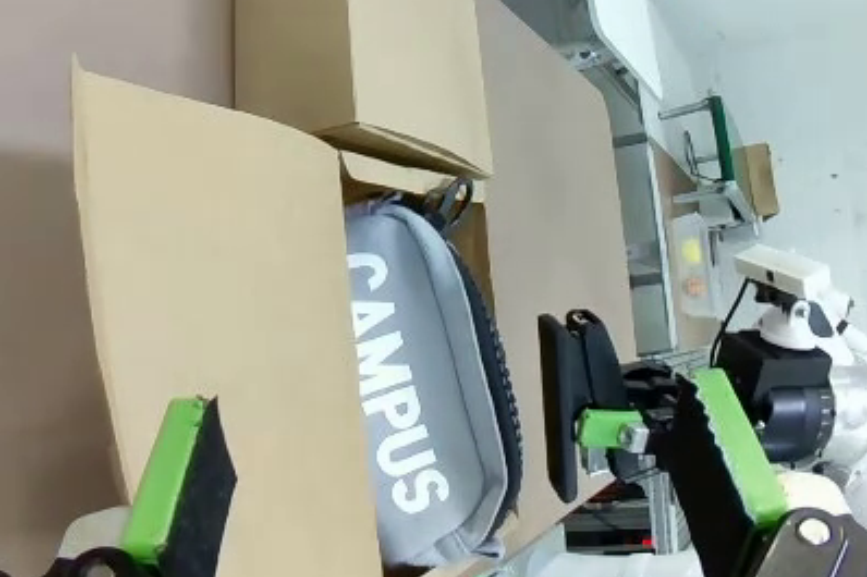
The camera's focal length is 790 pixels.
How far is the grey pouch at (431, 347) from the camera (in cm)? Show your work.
True size ~ 18.8 cm
Endpoints: (414, 210), (458, 558)
Size in the image = sqrt((458 - 414)**2 + (558 - 210)**2) = 351 px
Distance from the camera = focal length * true size / size in the image = 790 * 18.8 / 351 = 42.3 cm
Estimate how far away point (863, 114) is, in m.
2.949
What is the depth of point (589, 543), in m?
2.255
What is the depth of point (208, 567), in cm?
11.1
